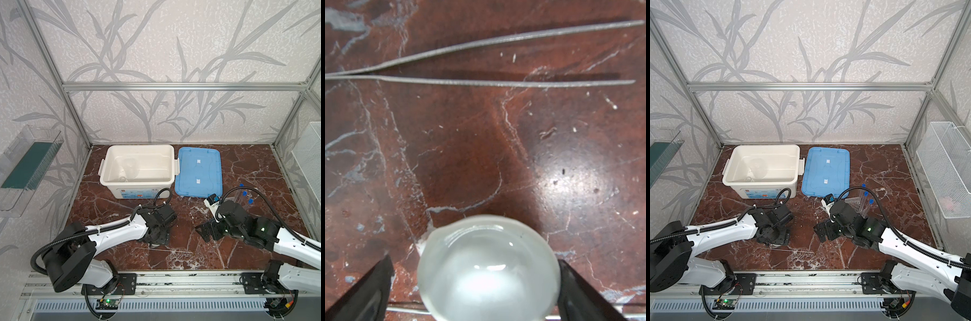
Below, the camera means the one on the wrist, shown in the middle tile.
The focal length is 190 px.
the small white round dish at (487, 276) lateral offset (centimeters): 0.9 to the right
